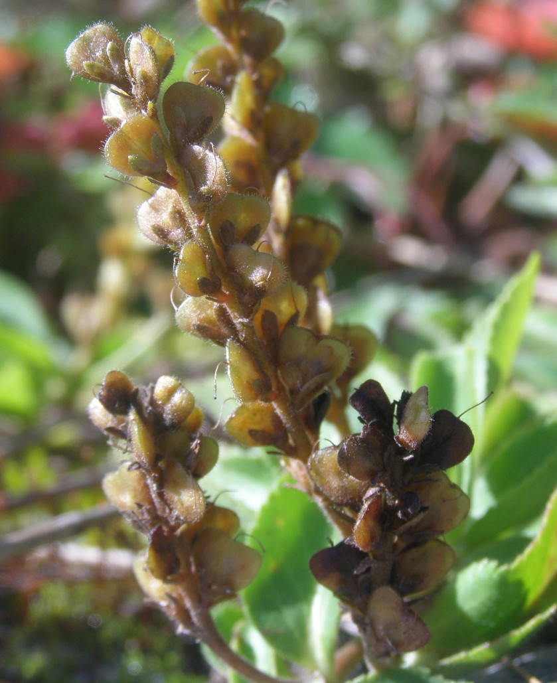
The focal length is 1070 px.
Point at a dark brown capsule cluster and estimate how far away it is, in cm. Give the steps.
Pixel: (392, 513)
Edge pixels: (379, 656), (403, 392)
Span in the image = sqrt((403 - 379)**2 + (656 - 392)**2) = 265 px
True span ~ 1.5 cm
Distance = focal length * true span / span in the image = 1070 * 1.5 / 265 = 6.1 cm
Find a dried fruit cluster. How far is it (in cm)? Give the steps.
Pixel: (227, 226)
Edge pixels: (148, 27), (309, 454)
Span in the image = sqrt((309 - 148)**2 + (454 - 27)**2) = 456 px
True span ~ 2.5 cm
Distance = focal length * true span / span in the image = 1070 * 2.5 / 456 = 5.9 cm
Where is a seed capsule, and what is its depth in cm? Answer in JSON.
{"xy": [99, 56], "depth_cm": 5.6}
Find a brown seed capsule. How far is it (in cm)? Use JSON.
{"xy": [309, 362], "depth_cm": 5.8}
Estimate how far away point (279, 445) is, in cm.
6.1
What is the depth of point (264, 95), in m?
0.071
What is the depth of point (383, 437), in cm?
5.8
